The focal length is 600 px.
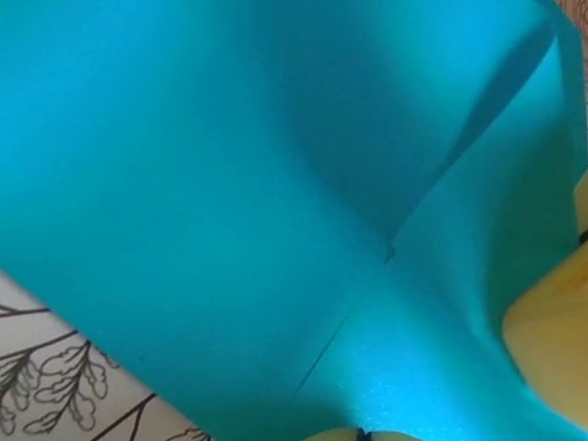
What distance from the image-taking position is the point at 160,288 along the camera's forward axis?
87 mm

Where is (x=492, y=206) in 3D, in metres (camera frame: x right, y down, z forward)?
(0.035, -0.002, 0.105)

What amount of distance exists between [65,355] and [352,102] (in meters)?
0.057

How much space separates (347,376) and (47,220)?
0.049 metres

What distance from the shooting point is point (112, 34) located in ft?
0.282

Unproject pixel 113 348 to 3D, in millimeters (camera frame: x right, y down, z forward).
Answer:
(-25, 18, 85)

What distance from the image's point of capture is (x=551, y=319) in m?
0.065

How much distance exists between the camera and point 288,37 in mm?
95

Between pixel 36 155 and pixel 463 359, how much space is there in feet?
0.237

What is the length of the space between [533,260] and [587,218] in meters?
0.032

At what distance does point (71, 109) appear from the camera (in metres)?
0.084

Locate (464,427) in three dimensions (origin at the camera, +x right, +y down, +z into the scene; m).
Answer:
(0.029, 0.035, 0.099)

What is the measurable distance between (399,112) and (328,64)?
0.014 meters

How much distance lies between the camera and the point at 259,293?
0.298 ft

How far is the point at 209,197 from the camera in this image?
0.090 meters

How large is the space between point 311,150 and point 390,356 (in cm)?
3.5

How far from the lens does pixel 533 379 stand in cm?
7.6

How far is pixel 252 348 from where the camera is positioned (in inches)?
3.55
